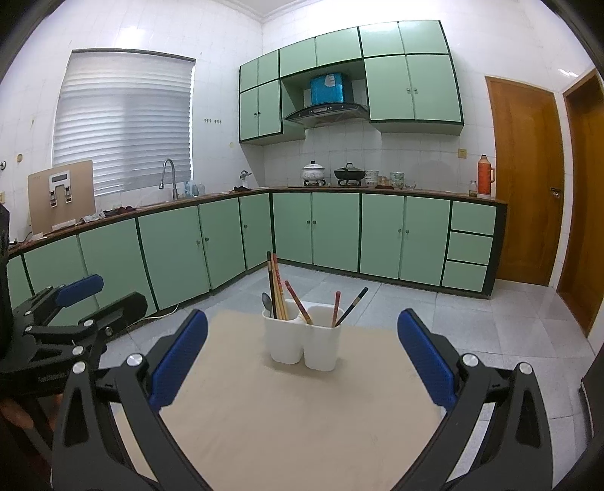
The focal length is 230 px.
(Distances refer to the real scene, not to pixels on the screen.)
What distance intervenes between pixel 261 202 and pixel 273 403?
2.010m

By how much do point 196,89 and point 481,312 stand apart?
324.1cm

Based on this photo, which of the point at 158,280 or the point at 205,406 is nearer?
the point at 205,406

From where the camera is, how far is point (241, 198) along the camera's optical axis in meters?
1.959

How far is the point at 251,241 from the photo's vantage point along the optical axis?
2.136 metres

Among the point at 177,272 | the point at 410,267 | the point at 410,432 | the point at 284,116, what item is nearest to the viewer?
the point at 410,432

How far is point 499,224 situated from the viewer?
1.227m

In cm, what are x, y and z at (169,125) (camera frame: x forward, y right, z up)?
(169.3, -125.5, 114.0)

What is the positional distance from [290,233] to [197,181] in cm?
108.3

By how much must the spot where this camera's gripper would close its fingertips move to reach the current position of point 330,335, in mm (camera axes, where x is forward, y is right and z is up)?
(260, 47, -120)

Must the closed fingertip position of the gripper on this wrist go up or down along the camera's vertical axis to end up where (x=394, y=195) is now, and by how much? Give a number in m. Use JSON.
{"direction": "up", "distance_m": 0.432}

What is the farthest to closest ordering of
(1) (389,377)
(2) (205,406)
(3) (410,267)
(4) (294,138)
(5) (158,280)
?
(4) (294,138)
(3) (410,267)
(5) (158,280)
(1) (389,377)
(2) (205,406)

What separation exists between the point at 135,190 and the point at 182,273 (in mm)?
872

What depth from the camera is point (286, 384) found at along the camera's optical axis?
0.393m

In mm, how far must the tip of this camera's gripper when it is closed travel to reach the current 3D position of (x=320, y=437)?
302

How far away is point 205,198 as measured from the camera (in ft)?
5.329

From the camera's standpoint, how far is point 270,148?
2757mm

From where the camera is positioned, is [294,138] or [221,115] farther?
[294,138]

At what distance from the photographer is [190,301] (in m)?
1.675

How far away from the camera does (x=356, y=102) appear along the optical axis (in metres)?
2.029

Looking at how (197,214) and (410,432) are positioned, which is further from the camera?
(197,214)

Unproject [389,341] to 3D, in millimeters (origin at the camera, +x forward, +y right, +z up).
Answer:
(495, 205, -224)

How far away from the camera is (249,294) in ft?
5.959

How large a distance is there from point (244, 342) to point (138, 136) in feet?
6.542

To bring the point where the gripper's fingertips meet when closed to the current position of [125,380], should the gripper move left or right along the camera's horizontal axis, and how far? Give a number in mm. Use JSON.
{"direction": "left", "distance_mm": 66}

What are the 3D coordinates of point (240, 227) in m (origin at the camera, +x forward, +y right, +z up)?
(1.988, -0.551, 0.174)

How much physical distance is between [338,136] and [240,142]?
114.0cm
